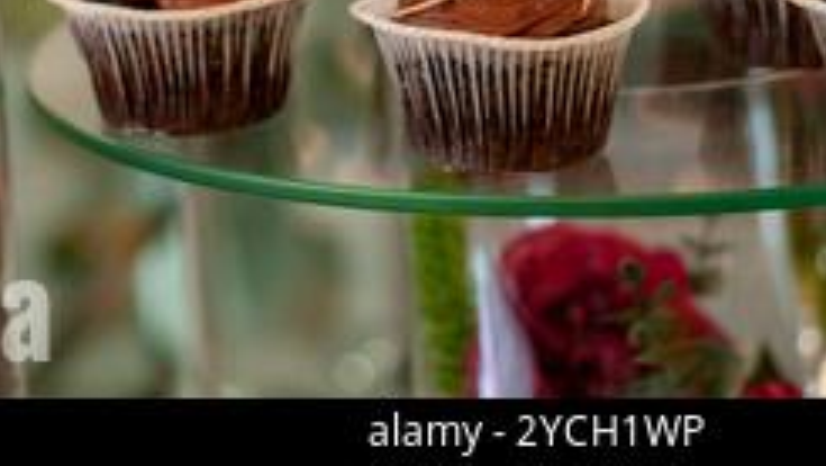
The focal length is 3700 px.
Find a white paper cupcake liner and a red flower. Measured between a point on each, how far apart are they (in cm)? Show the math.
White paper cupcake liner: at (507, 86), depth ≈ 86.4 cm
Red flower: at (611, 315), depth ≈ 94.8 cm
Difference in the image plane ≈ 6.8 cm
Depth difference = 94.8 - 86.4 = 8.4 cm
Straight-line distance = √(difference in the image plane² + depth difference²) = √(6.8² + 8.4²) = 10.8 cm
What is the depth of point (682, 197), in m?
0.82
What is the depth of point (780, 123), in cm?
88.1
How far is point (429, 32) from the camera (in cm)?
86.8
